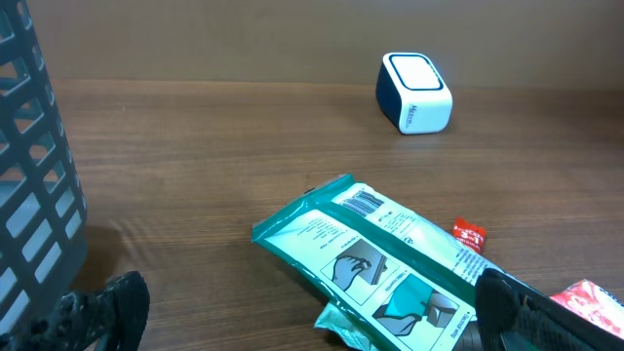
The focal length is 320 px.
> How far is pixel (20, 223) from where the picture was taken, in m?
0.174 m.
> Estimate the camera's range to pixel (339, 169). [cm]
40.4 cm.
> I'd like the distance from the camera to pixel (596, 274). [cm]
30.6 cm.
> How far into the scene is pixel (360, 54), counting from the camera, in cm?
59.6 cm.
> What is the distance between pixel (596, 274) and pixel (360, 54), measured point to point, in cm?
47.6 cm.
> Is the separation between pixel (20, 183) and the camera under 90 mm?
No.
